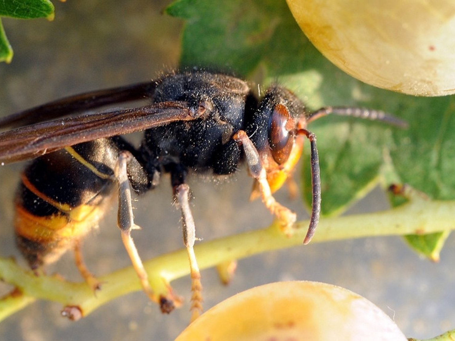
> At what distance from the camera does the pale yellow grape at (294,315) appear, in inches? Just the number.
2.6
